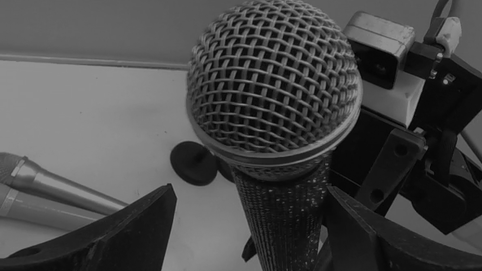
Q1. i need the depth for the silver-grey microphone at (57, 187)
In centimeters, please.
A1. 46.0 centimeters

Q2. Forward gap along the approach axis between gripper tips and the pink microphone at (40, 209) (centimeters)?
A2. 13.7 centimeters

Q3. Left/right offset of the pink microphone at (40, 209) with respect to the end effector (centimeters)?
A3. 29.7 centimeters to the left

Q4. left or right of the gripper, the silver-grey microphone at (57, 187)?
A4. Left

